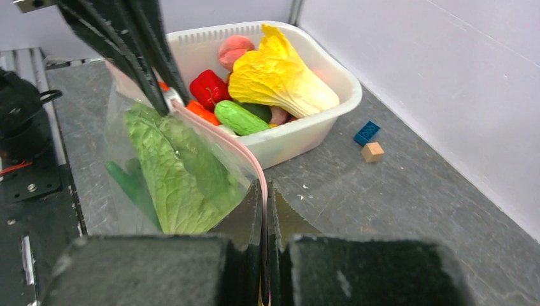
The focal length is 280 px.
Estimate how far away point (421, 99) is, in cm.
66.5
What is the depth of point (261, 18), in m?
0.88
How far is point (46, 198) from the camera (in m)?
0.42
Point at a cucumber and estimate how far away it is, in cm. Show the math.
Pixel: (233, 115)
Endpoints: (233, 131), (247, 110)
Size in the image = sqrt((247 - 233)^2 + (131 - 110)^2) = 25 px
Physical size: about 4.1 cm
Distance from the camera = focal length * physical size / size in the image = 280 * 4.1 / 25 = 45.9 cm
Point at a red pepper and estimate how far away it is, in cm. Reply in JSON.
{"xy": [209, 90], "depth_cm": 52.7}
